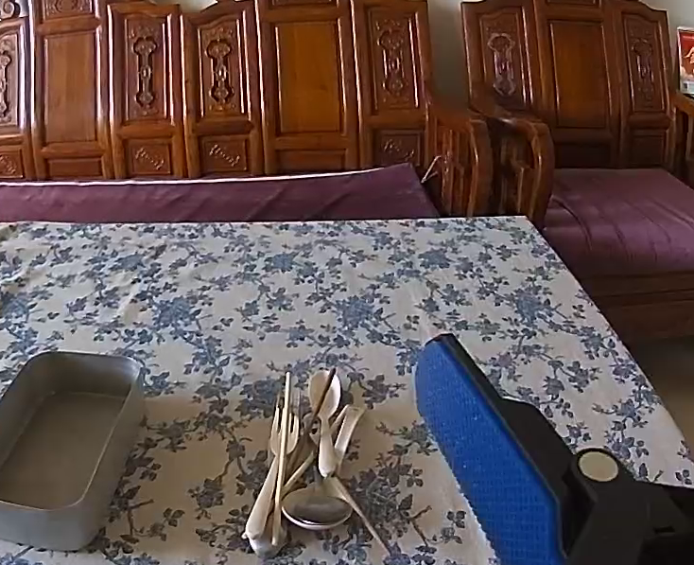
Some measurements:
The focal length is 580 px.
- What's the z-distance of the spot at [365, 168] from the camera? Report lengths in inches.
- I'd say 61.9 inches.
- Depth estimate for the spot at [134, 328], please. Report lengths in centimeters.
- That's 67.7 centimeters.
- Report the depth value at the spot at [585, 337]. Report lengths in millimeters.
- Depth: 676 millimeters.
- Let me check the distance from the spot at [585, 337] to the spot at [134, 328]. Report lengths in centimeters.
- 55.2 centimeters or so.
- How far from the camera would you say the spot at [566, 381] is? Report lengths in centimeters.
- The camera is 60.6 centimeters from the spot at [566, 381].
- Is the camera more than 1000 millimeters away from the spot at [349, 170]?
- yes
